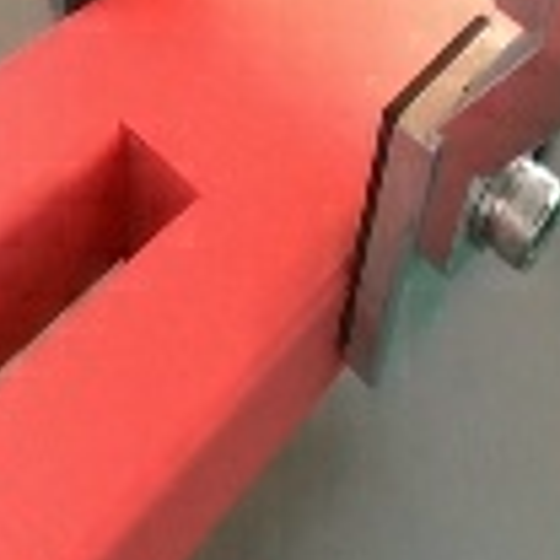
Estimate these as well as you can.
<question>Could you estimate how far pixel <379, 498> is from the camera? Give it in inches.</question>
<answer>About 9.6 inches.</answer>
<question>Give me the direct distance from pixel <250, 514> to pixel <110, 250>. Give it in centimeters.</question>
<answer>The distance is about 10.0 centimeters.</answer>
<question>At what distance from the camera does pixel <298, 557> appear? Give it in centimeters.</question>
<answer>Close to 23.3 centimeters.</answer>
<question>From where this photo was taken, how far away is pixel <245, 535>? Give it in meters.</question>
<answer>Its depth is about 0.235 meters.</answer>
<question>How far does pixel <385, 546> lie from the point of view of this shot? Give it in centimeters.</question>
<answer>Estimated at 23.7 centimeters.</answer>
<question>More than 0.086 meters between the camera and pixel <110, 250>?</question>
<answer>Yes</answer>
